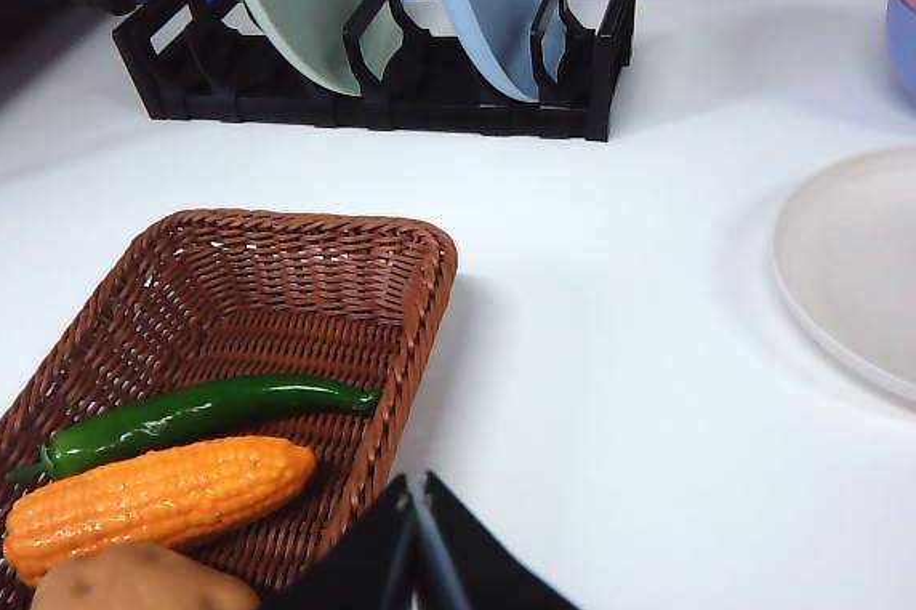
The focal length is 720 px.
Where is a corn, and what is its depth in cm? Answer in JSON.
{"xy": [181, 495], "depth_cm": 31.5}
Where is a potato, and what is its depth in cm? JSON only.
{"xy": [138, 586], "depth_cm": 27.2}
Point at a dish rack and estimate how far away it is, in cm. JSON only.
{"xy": [216, 74], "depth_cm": 64.5}
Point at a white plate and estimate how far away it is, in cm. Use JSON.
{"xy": [846, 228], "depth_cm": 42.7}
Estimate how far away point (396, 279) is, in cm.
41.4
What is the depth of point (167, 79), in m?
0.651
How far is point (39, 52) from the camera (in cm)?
81.3
